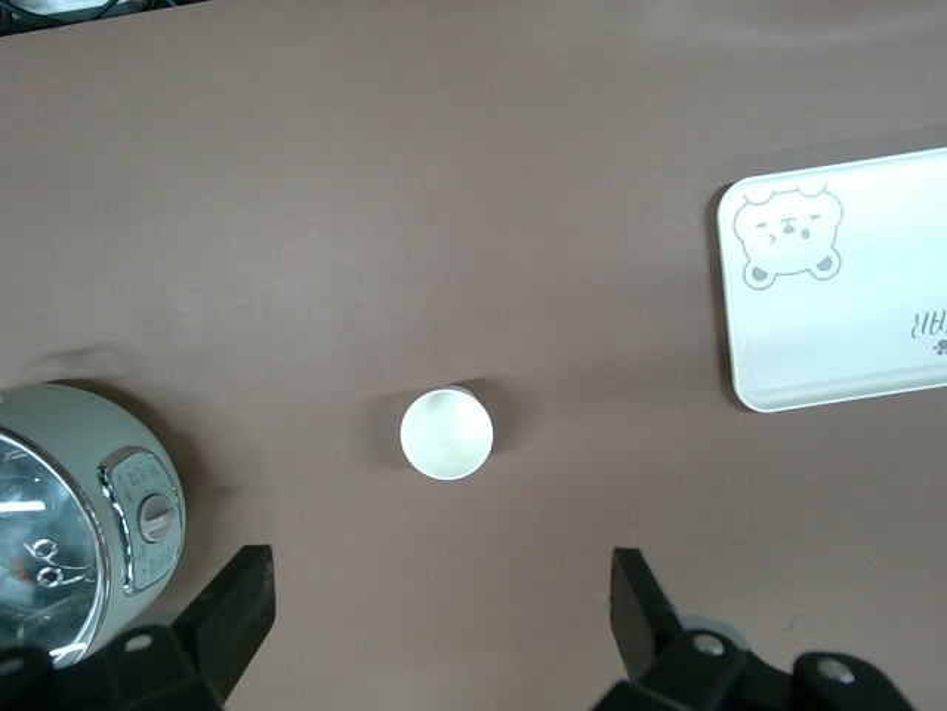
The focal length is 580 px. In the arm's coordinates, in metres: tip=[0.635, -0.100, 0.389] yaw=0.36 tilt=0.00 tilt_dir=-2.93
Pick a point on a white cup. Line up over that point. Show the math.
White cup: at (446, 425)
Spot straight below the gripper: (467, 404)
Error right in the image ~ -0.018 m
Error up in the image ~ -0.018 m
Image right, in the arm's axes = (cos(yaw), sin(yaw)) = (cos(0.36), sin(0.36)) = (0.936, 0.352)
Image up, in the arm's axes = (-sin(yaw), cos(yaw)) = (-0.352, 0.936)
Move = error right * image right + error up * image up = -0.018 * (0.936, 0.352) + (-0.018) * (-0.352, 0.936) = (-0.011, -0.023) m
Goal = tip + move = (0.635, -0.100) + (-0.011, -0.023) = (0.624, -0.123) m
Length of the move = sqrt((-0.011)**2 + (-0.023)**2) = 0.025 m
Lined up to begin with (within 0.02 m)? 0.025 >= 0.02, so no
